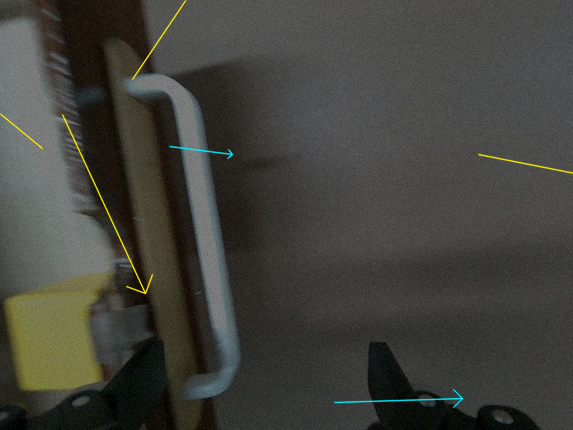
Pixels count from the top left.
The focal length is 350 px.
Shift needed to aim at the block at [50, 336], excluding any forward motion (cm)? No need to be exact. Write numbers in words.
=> Left: eleven centimetres, up: zero centimetres
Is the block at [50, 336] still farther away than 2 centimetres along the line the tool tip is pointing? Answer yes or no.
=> No
